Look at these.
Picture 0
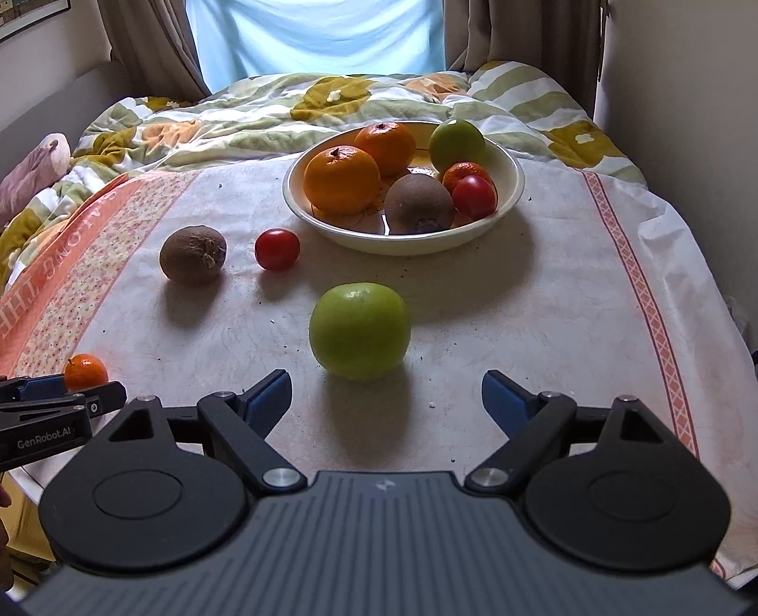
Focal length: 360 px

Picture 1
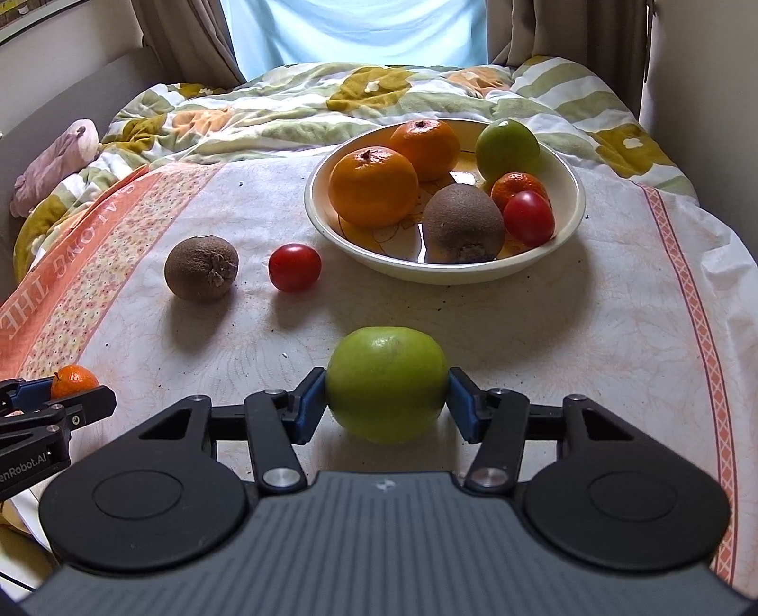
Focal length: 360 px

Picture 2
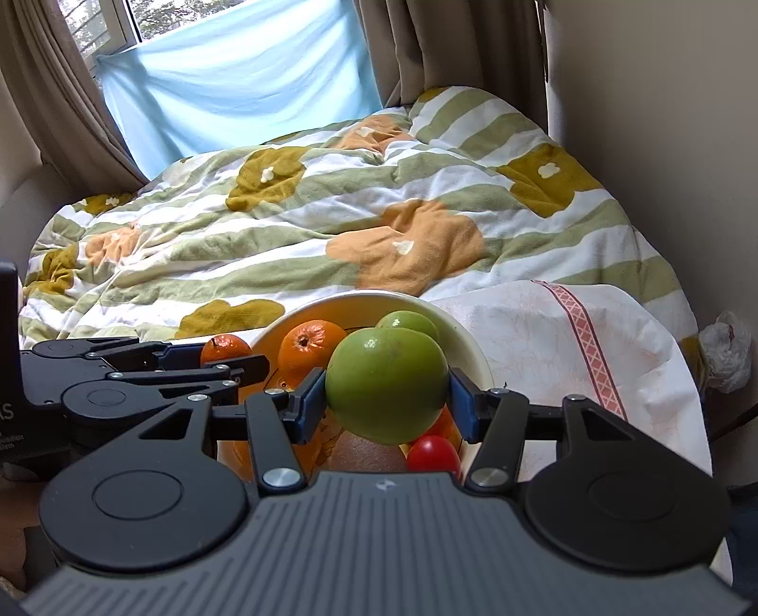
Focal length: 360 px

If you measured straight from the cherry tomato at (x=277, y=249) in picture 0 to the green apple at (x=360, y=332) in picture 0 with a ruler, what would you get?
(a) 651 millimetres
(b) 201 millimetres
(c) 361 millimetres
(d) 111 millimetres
d
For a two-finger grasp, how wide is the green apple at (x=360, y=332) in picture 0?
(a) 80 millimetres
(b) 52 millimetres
b
